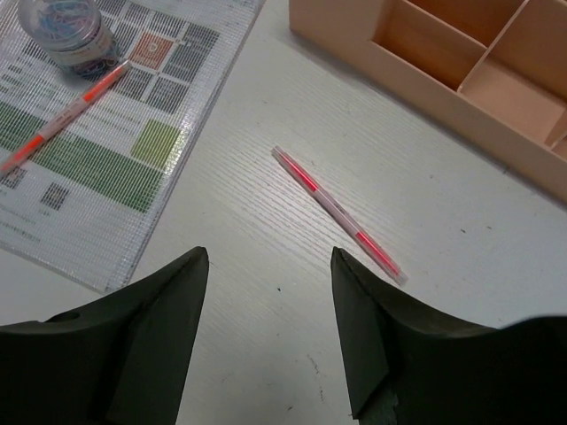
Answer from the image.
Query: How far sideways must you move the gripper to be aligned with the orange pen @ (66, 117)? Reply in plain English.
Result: I need to move sideways to line up with the orange pen @ (66, 117), and the move is 18.7 centimetres left.
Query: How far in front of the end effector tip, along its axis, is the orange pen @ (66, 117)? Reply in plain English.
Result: In the pointing direction, the distance still to close between the jaws and the orange pen @ (66, 117) is 17.8 centimetres.
